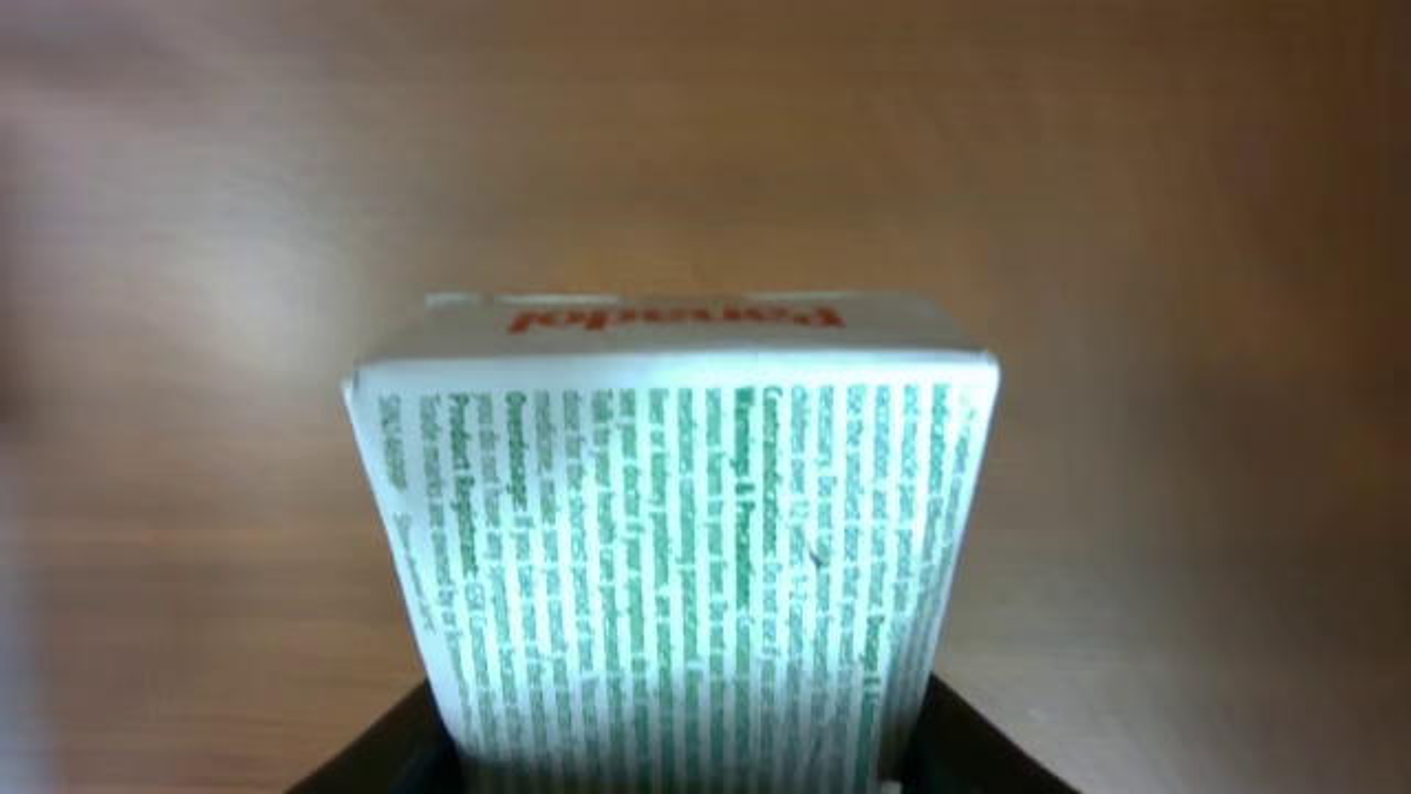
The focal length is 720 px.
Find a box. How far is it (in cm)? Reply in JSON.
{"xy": [673, 470], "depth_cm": 5.6}
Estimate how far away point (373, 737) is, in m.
0.06
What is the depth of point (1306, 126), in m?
0.20
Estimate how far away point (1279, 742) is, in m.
0.23
